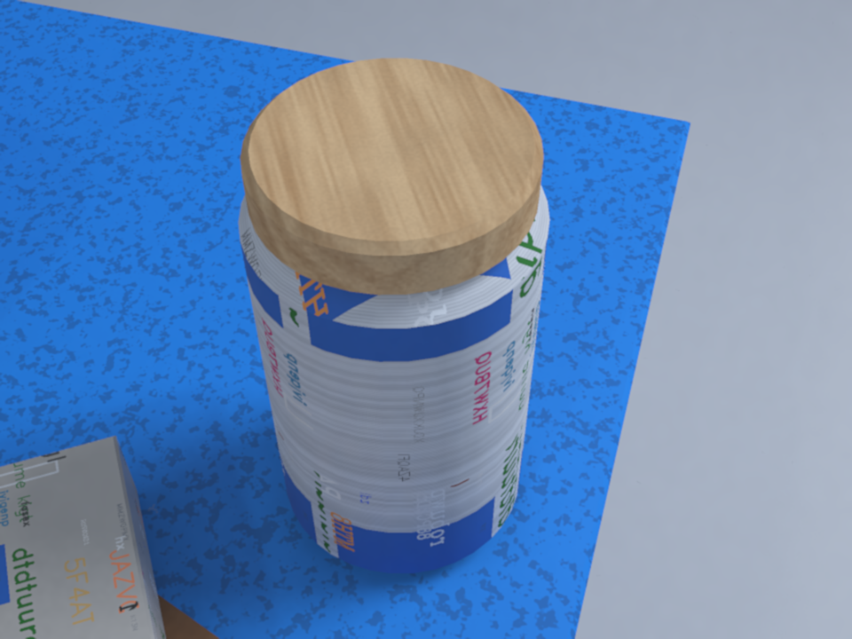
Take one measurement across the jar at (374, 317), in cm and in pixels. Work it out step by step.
Real size ≈ 6.4 cm
Opposite edges: (256, 328), (538, 302)
Size in pixels = √((538 − 256)² + (328 − 302)²) = 283 px
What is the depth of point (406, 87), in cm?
23.5
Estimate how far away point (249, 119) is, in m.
0.43
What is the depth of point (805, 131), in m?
1.38
